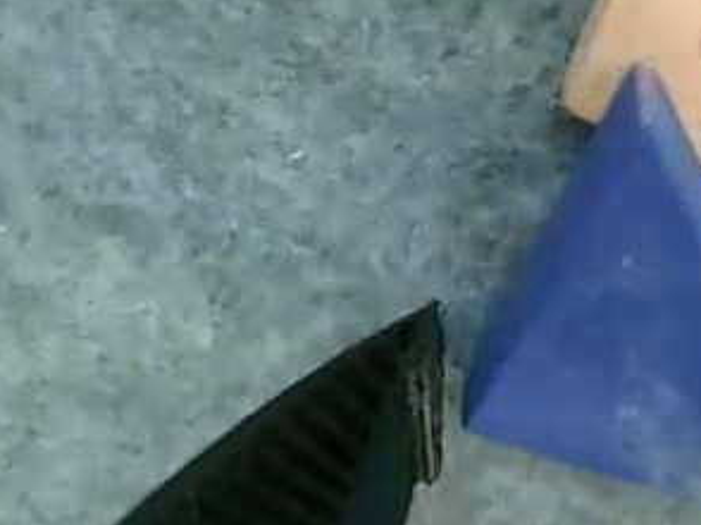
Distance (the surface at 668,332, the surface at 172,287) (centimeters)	5
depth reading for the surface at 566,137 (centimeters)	11
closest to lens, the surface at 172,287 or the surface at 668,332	surface at 668,332
